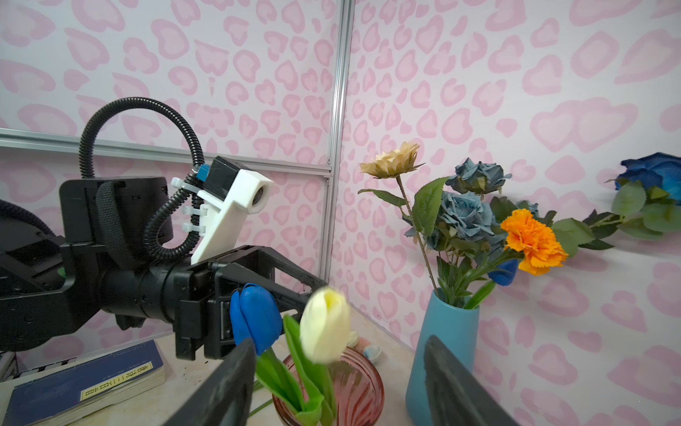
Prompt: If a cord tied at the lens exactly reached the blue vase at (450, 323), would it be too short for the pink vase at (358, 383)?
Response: No

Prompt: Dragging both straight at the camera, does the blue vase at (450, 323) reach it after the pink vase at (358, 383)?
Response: Yes

